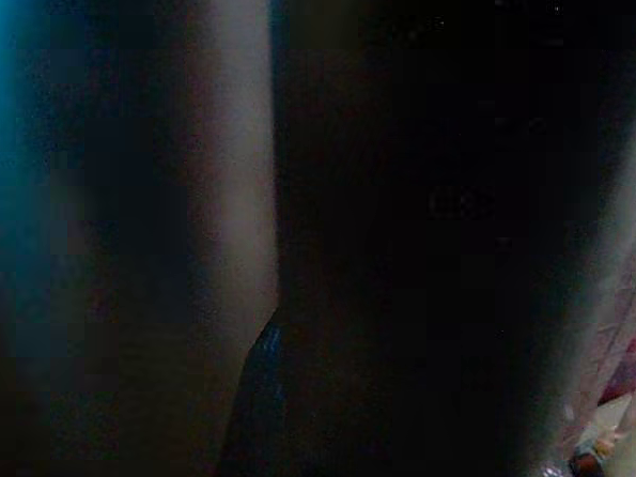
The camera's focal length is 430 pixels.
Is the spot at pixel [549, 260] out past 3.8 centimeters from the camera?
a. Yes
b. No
a
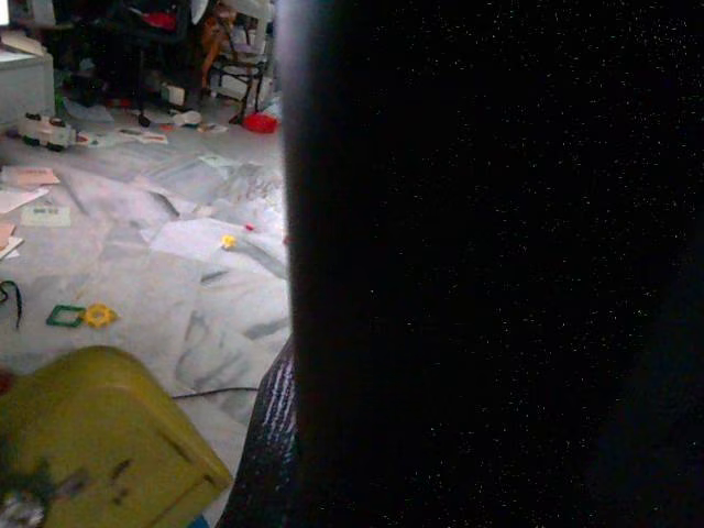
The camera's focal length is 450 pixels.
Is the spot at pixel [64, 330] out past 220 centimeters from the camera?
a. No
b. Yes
a
